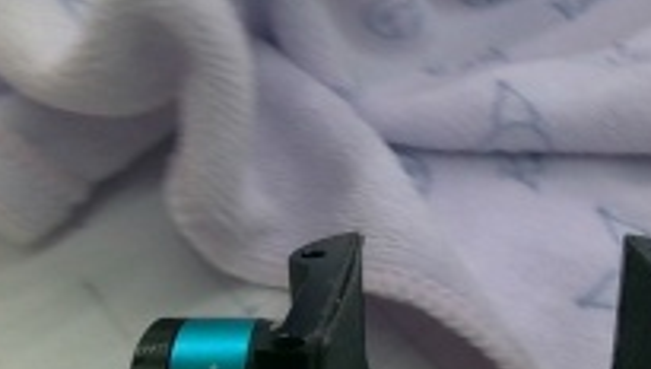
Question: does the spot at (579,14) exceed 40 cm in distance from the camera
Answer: No

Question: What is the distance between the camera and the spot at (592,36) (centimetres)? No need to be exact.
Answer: 18

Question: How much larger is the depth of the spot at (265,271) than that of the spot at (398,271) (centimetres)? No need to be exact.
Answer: 2

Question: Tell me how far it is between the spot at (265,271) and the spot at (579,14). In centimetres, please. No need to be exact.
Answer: 11

